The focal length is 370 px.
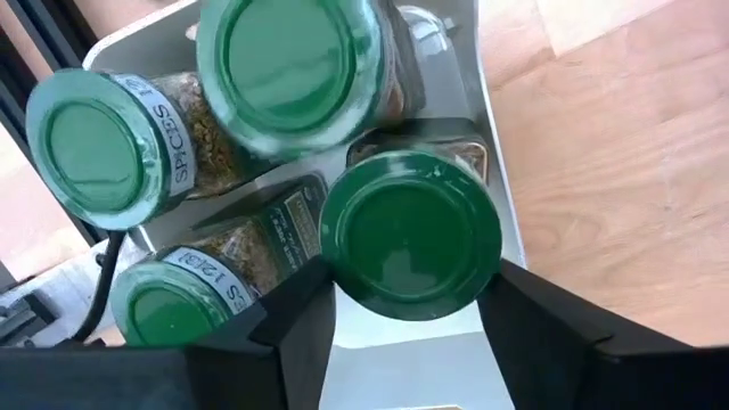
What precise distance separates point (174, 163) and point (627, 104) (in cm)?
18.7

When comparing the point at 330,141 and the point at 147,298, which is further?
the point at 147,298

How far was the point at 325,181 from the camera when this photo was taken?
0.202 metres

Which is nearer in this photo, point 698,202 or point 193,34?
point 193,34

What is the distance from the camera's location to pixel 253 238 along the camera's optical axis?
0.435ft

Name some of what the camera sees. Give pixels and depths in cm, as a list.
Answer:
- green lid [343,268]: 9.1 cm

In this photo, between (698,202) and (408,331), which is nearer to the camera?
(698,202)

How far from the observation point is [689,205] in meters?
0.175

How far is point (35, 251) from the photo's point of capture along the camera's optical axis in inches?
10.24

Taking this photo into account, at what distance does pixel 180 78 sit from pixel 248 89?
4.6 centimetres

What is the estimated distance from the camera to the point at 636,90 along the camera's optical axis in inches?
6.45

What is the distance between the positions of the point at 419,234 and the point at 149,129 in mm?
73

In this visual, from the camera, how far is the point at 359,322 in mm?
226

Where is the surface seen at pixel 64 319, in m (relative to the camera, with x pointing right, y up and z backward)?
(-0.206, -0.075, -0.249)

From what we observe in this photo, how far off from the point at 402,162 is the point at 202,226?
9.9 cm

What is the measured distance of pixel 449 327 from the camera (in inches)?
8.71

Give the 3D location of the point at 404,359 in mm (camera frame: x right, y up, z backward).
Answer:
(22, -87, -213)

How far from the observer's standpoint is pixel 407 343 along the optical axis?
0.226 m
